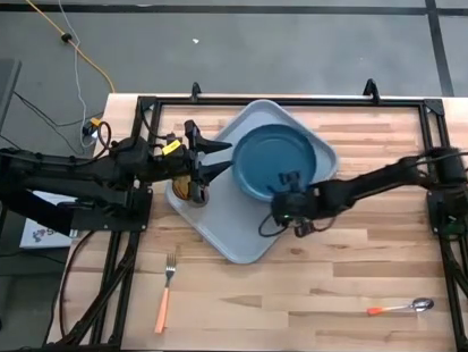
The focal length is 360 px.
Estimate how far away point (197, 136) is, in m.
0.77
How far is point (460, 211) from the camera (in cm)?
89.6
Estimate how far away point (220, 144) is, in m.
0.78
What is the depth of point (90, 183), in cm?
87.4
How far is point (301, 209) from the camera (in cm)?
81.8
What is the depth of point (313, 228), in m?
0.96
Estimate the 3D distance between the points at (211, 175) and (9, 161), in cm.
42.6
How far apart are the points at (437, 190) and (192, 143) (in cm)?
51.9
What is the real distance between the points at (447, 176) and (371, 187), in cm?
14.4
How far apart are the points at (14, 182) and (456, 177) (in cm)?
87.7
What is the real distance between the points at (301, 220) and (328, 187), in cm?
19.4
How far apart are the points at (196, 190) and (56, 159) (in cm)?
30.0
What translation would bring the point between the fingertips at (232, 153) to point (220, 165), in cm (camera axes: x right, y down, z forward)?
-2.4, 2.4, -1.7
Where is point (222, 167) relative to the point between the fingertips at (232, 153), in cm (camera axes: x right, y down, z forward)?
-1.9, 2.9, -1.6
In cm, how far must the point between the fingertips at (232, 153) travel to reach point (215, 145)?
4.1
